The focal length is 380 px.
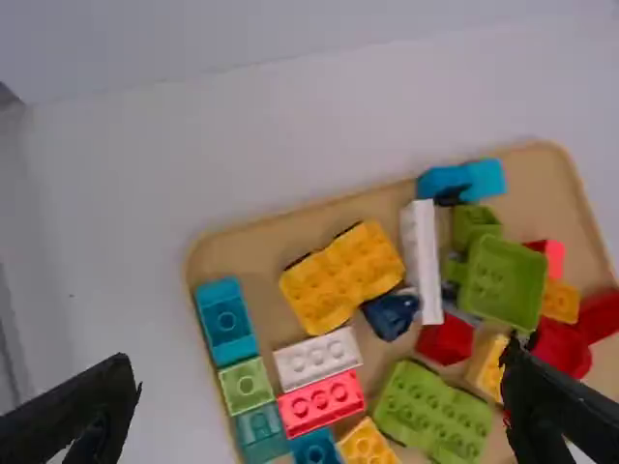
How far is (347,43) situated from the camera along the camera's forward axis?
0.353 m

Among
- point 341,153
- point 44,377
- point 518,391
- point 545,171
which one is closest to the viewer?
point 518,391

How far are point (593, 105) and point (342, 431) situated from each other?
1.391 feet

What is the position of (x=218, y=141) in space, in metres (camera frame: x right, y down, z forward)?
(-0.085, -0.080, 0.320)

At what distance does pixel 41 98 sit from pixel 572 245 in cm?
48.7

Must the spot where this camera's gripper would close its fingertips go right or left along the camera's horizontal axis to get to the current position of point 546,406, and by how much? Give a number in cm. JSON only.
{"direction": "right", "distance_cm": 4.7}

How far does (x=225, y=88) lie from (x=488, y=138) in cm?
25.7

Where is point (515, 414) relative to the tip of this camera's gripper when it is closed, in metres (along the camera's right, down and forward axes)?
(0.047, 0.008, -0.006)

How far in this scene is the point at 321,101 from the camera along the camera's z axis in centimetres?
34.5

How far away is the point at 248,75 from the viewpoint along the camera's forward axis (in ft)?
1.098

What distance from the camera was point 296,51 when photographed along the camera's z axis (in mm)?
341

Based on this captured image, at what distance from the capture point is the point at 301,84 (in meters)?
0.343

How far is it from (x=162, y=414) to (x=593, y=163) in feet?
1.550

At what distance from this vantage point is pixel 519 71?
0.396 meters

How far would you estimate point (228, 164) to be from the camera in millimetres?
318

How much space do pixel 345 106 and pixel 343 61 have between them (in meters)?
0.047

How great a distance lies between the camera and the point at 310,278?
0.946 ft

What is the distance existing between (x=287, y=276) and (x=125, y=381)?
19.6cm

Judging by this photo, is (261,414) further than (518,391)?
Yes

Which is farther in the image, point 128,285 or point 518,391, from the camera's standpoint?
point 128,285

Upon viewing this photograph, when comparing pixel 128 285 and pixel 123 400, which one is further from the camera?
pixel 128 285

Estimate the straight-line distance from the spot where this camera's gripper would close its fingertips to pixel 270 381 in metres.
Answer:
0.212

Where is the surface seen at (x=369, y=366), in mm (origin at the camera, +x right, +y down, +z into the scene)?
(43, 108, 311)

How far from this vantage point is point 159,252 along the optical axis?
0.971 ft

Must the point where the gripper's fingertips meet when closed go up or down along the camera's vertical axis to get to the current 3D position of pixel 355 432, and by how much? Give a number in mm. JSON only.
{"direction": "down", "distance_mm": 113}

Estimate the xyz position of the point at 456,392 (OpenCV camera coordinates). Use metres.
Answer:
(0.110, 0.125, 0.299)

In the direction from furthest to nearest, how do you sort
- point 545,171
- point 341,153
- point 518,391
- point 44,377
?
point 545,171 > point 341,153 > point 44,377 > point 518,391
